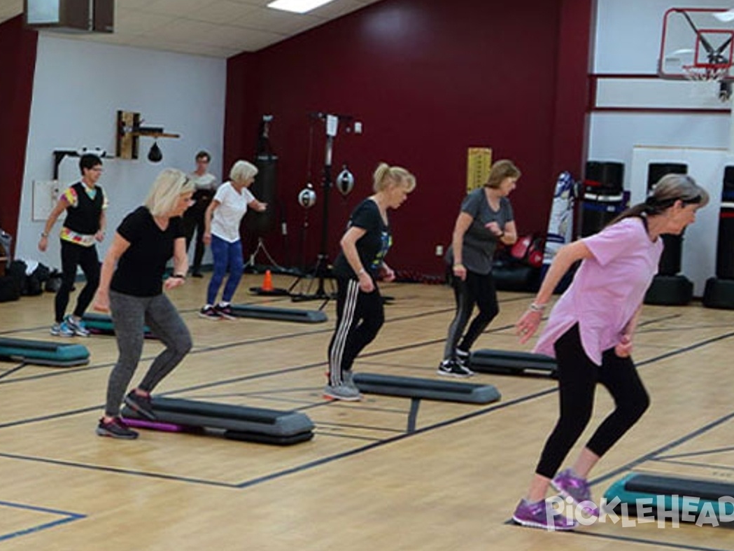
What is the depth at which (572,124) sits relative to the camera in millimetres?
17061

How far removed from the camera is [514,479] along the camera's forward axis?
6441 millimetres

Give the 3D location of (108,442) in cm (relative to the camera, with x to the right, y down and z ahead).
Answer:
(-133, 86, 697)

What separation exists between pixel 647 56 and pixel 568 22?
1.08 m

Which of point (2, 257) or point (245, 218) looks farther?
point (245, 218)

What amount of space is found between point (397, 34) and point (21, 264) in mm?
6454

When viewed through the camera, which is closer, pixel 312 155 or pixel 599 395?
pixel 599 395

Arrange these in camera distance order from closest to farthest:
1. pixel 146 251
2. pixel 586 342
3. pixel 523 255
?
pixel 586 342 < pixel 146 251 < pixel 523 255

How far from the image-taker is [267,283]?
1583 centimetres

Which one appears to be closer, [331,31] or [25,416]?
[25,416]

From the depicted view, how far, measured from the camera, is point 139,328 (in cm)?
696

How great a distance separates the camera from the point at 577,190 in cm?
1694

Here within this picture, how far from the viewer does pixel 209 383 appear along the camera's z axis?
9023mm

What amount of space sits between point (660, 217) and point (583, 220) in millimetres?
11404

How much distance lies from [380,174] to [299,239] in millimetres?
10916

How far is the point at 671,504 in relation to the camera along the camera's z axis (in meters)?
5.72

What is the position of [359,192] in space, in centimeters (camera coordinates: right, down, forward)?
(-11, -115, 1866)

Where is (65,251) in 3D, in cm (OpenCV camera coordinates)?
(-244, -19, 1097)

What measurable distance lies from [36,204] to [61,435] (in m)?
9.12

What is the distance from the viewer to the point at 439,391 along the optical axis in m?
8.59

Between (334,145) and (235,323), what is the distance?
21.6 ft

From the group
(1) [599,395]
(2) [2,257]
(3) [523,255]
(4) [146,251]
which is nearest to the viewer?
(4) [146,251]

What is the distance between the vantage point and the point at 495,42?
17801 millimetres
